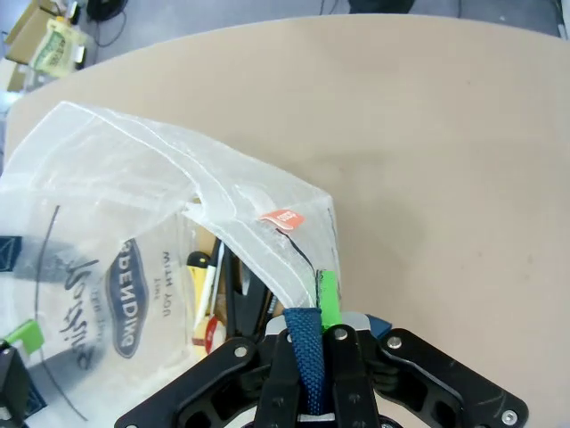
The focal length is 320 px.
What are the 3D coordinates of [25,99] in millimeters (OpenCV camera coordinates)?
(-553, -257, 490)

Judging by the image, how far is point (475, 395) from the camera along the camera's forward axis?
7.0 cm

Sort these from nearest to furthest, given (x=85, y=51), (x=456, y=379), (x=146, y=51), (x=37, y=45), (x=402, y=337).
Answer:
(x=456, y=379) < (x=402, y=337) < (x=146, y=51) < (x=37, y=45) < (x=85, y=51)

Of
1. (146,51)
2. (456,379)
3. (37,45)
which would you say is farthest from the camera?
(37,45)

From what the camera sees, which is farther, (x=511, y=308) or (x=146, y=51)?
(x=146, y=51)

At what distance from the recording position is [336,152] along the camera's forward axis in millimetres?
380

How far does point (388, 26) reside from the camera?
1.166ft

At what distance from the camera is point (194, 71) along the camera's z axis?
0.410 metres

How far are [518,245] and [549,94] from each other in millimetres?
217

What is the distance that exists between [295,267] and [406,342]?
47 mm

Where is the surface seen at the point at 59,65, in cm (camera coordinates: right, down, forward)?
(-114.6, -78.3, 121.2)

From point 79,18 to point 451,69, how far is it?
2018mm

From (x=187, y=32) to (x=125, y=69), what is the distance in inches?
40.52

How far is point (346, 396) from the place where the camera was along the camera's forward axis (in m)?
0.076

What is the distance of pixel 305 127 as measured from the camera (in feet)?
1.264

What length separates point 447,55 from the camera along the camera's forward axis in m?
0.343

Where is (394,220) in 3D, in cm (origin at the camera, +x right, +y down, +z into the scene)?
(12.9, 0.0, 37.0)

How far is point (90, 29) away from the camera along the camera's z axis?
1.352 metres

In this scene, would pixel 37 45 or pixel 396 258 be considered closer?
pixel 396 258

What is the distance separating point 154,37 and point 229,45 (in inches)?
47.50

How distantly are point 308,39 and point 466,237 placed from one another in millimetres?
321

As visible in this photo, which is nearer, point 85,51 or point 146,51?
point 146,51

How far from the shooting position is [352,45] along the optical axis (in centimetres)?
36.7
